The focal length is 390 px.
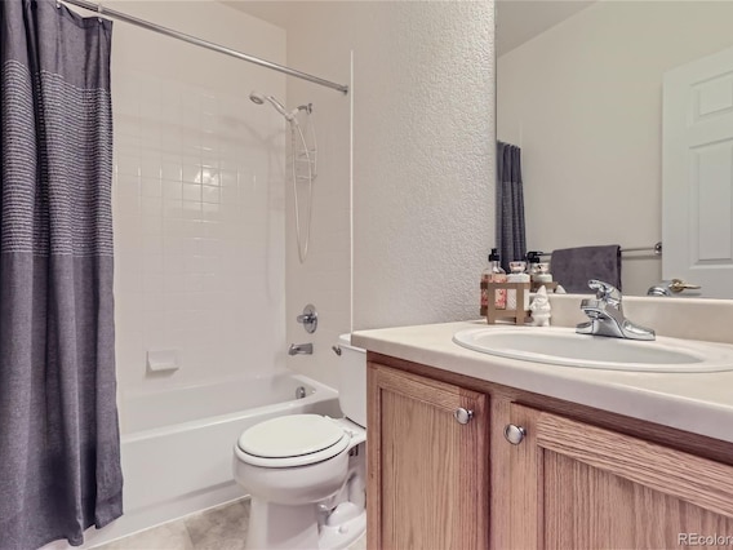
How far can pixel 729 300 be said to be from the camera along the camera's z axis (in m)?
0.81

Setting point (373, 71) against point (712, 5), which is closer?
point (712, 5)

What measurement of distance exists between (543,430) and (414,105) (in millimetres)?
1241

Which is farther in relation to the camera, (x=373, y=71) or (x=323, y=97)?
(x=323, y=97)

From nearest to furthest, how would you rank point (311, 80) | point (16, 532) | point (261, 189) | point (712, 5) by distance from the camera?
point (712, 5) < point (16, 532) < point (311, 80) < point (261, 189)

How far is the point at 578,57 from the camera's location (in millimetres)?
1067

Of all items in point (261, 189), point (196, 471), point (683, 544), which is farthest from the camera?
point (261, 189)

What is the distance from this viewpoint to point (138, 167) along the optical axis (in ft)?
6.16

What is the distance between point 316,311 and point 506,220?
115cm

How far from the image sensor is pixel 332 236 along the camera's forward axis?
6.39 feet

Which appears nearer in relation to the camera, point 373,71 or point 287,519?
point 287,519

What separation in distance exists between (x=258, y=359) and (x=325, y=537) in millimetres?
1116

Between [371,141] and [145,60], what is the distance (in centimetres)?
126

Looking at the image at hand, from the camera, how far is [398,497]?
821 mm

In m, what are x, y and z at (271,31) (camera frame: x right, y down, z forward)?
(-0.57, -1.47, 2.31)

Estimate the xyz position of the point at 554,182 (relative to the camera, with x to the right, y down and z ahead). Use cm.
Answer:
(53, -26, 113)

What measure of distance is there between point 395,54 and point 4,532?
209cm

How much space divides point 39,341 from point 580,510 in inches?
61.6

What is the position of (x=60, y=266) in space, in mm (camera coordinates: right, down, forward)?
(-1030, -28, 1256)

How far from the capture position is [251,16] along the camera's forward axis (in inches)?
87.0

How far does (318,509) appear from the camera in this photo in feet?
4.50

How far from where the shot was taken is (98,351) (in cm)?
135

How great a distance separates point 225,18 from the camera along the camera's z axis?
6.99ft
